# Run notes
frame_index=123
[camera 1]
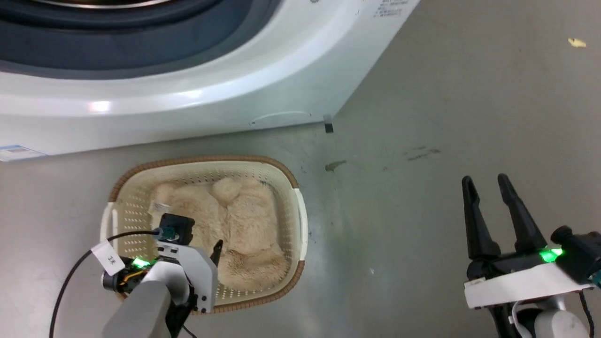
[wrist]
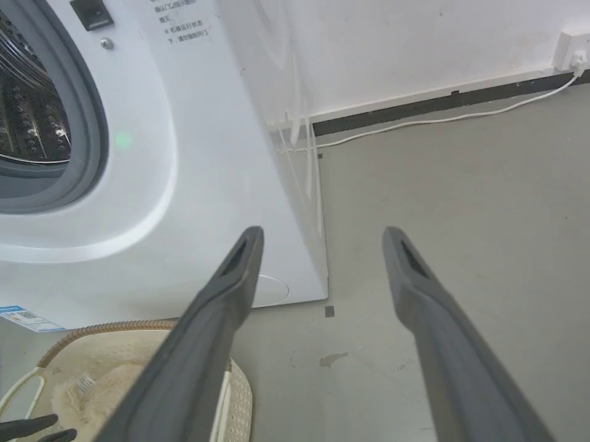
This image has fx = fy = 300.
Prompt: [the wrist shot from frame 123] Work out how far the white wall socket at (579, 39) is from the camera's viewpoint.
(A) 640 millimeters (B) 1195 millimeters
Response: A

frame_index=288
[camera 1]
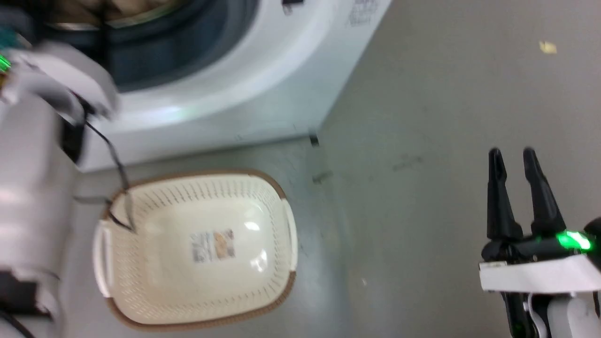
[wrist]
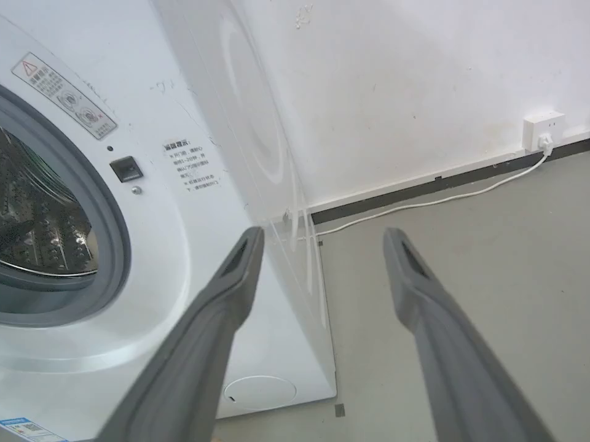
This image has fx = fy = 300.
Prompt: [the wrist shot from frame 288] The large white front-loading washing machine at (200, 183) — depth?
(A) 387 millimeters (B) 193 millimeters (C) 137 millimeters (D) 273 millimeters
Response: D

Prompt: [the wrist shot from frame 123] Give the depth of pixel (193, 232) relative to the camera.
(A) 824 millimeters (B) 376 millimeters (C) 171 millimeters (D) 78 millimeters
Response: B

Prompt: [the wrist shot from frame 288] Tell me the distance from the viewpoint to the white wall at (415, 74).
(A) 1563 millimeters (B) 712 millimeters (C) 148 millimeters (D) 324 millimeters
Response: B

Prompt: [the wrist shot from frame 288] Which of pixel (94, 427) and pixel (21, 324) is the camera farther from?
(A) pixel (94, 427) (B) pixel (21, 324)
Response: A

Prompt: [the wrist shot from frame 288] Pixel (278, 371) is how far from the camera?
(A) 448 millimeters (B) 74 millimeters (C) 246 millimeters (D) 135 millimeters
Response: A

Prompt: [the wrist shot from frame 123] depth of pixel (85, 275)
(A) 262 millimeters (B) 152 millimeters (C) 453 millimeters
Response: C

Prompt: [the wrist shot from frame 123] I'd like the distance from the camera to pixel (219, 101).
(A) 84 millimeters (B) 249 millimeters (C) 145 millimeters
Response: B

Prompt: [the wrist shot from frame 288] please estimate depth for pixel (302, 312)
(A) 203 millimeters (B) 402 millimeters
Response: B

